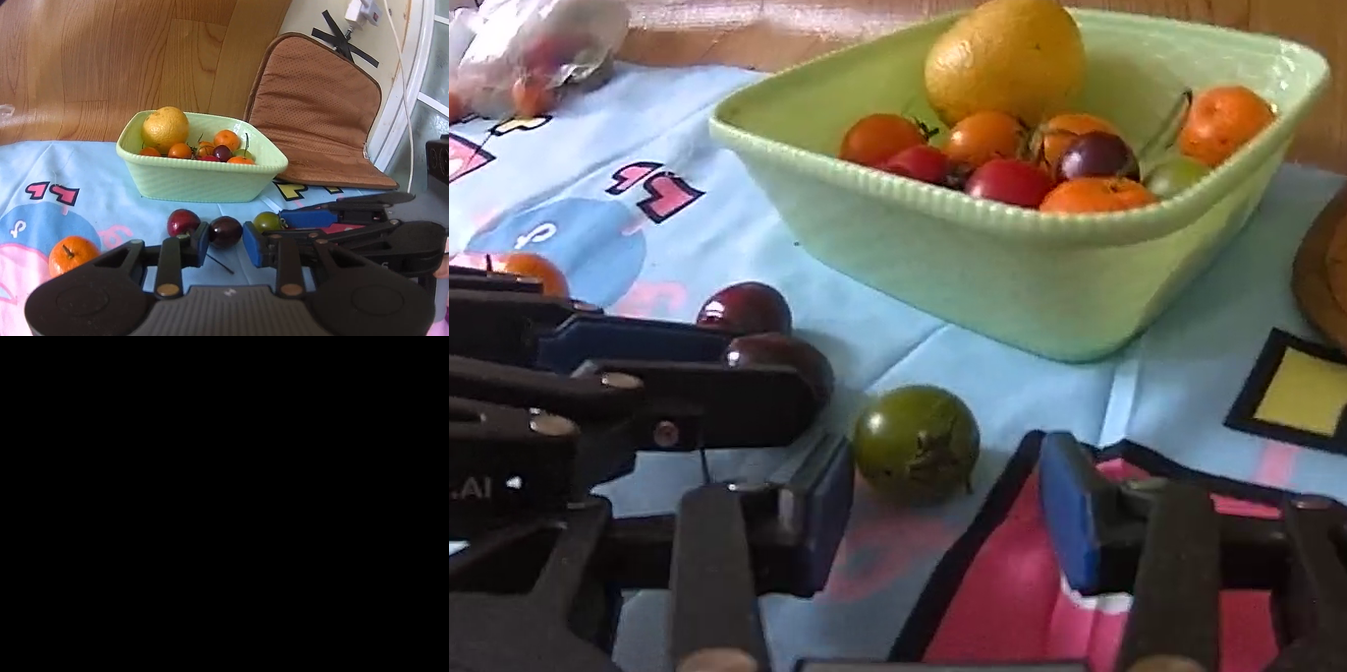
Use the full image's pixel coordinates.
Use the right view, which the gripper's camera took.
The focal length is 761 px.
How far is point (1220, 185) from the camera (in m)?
0.164
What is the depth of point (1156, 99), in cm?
29.2
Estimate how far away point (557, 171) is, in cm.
37.0
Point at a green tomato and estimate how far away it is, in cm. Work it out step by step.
Pixel: (918, 443)
Opposite edges: (904, 385), (928, 505)
Size in pixels = √((928 - 904)² + (505 - 385)²) = 122 px
Physical size ≈ 2.7 cm
Distance from the camera = focal length × physical size / size in pixels = 761 × 2.7 / 122 = 16.8 cm
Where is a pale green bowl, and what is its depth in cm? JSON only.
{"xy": [1011, 283], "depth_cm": 18.2}
